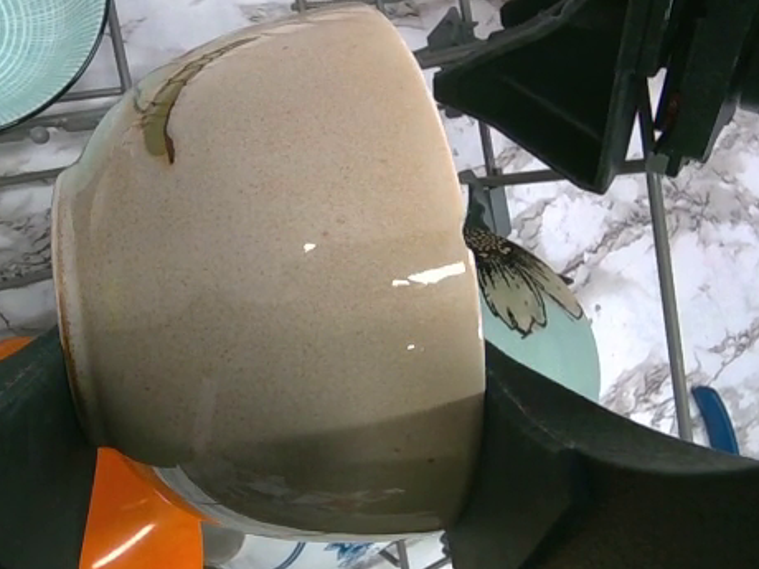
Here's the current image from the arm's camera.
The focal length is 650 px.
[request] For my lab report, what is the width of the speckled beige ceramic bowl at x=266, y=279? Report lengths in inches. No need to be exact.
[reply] Approx. 3 inches.
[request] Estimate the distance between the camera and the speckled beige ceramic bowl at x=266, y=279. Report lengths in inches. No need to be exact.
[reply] Approx. 4 inches.
